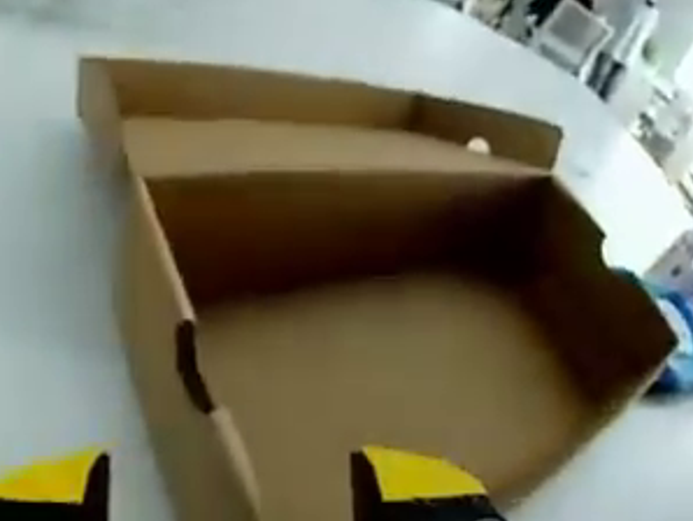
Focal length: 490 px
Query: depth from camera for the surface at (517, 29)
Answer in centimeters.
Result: That's 311.6 cm.
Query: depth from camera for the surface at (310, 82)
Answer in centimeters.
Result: That's 34.8 cm.
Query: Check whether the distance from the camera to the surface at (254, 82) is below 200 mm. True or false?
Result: false
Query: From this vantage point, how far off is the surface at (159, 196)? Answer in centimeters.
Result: It's about 17.2 cm away.
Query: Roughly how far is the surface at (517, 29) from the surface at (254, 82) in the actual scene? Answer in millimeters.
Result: ~3442 mm
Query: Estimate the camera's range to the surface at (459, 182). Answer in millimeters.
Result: Maybe 277 mm.
